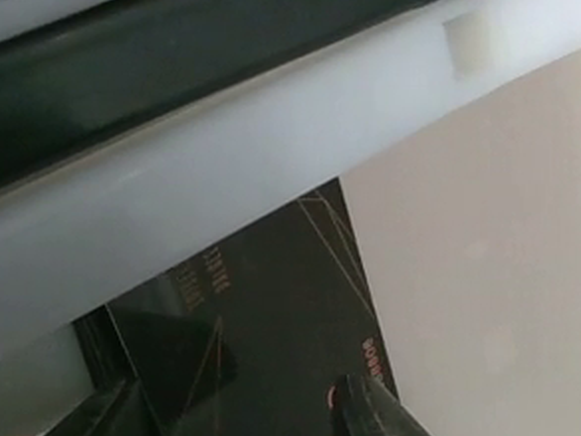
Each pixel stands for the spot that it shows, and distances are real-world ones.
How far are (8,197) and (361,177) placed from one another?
0.320ft

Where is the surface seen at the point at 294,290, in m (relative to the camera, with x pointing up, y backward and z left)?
(-0.014, -0.163, -0.001)

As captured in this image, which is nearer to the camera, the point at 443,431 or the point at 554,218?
the point at 554,218

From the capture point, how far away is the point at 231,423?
0.527ft

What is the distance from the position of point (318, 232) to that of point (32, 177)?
10.0cm

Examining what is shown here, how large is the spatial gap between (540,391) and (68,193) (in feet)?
0.323

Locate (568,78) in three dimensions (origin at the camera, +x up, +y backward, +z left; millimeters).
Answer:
(17, -109, -34)

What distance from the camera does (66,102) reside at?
0.067 m

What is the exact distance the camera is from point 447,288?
0.150 metres

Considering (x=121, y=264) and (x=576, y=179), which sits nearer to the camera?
(x=121, y=264)

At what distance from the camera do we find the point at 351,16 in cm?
8.0

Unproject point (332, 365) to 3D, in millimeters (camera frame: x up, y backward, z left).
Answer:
(-30, -172, -8)

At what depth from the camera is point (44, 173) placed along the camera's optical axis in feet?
0.224

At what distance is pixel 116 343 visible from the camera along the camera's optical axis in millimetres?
150

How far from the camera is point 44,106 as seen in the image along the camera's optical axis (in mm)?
66

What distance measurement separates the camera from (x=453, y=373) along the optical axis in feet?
0.525

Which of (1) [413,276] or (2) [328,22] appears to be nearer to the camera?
(2) [328,22]

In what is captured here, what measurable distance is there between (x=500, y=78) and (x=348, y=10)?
20 millimetres

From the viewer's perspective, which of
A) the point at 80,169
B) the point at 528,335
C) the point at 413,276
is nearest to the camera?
the point at 80,169

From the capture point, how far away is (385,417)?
11.8cm

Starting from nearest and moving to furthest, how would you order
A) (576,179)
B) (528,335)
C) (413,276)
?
1. (576,179)
2. (528,335)
3. (413,276)

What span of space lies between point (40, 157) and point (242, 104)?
18 millimetres
